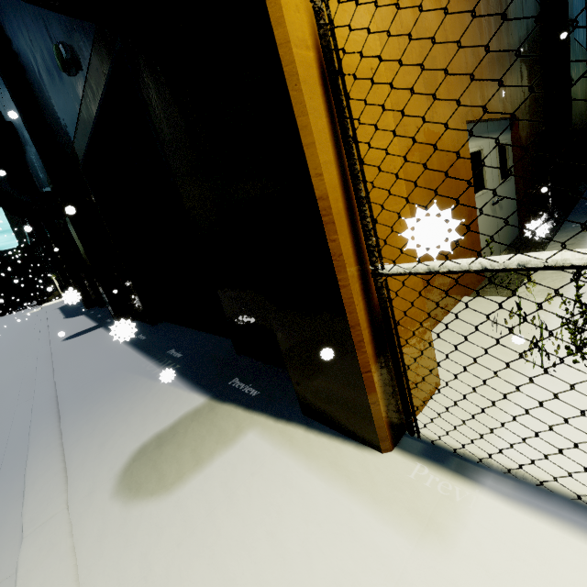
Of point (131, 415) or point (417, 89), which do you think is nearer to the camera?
point (417, 89)

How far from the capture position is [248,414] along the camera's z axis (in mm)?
3174

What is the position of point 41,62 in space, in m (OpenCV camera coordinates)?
(-5.54, -5.07, 6.45)

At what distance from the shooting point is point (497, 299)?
4004 mm

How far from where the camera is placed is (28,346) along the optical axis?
12.8 meters

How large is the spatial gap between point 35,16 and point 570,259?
29.8 ft

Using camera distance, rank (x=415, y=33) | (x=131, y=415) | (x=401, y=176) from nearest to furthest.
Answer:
(x=401, y=176) < (x=415, y=33) < (x=131, y=415)

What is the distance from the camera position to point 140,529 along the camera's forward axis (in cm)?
220

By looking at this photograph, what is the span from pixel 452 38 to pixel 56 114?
8.69 metres

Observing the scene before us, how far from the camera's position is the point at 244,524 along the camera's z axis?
201 cm

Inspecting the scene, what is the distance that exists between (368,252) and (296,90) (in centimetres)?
102

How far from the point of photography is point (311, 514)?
6.35 ft

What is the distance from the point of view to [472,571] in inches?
56.8

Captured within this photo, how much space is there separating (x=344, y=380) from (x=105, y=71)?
545cm

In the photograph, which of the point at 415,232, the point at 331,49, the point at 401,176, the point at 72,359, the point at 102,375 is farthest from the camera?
the point at 72,359

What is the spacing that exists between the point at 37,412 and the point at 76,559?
3.76 meters

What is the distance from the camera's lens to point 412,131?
3.33 m

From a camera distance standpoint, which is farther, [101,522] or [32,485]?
[32,485]

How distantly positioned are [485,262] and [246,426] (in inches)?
101

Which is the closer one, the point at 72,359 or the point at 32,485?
the point at 32,485

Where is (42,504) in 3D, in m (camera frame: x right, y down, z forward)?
(-2.32, 1.95, 2.71)

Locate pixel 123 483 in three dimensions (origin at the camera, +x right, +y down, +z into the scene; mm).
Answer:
(-1565, 1750, 2699)

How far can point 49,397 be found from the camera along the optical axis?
5273mm
